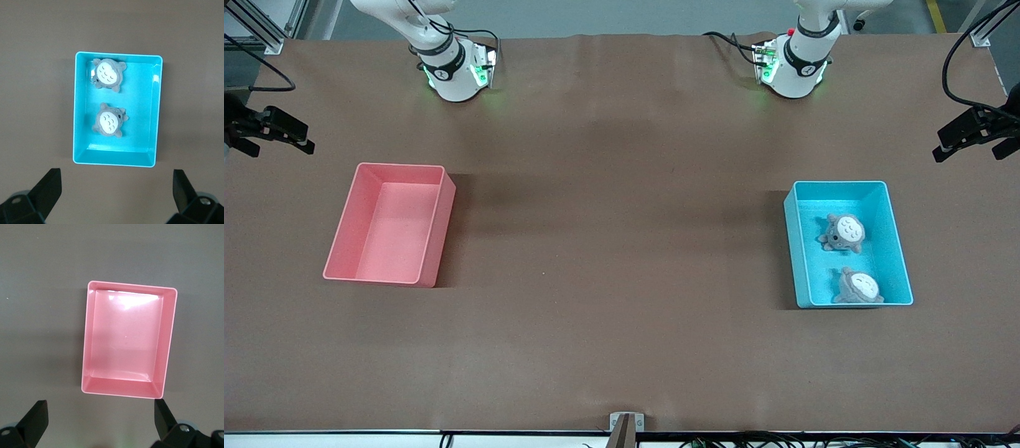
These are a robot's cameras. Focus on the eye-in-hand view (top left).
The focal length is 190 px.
State the distance between the gripper fingertips and the blue container near (156, 111). (Unit: centimetres) Answer in a sentence.
Answer: I estimate 40.4 cm.
